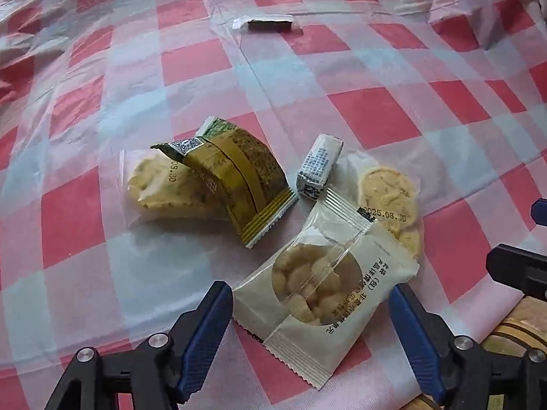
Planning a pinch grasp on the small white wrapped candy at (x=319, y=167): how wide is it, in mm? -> 16 millimeters
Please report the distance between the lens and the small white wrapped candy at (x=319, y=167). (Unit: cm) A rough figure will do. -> 14 centimeters
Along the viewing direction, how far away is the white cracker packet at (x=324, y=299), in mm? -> 119 millimeters
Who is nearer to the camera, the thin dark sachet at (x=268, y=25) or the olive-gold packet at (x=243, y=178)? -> the olive-gold packet
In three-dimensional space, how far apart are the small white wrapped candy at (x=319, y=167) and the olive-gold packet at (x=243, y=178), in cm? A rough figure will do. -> 4 centimeters
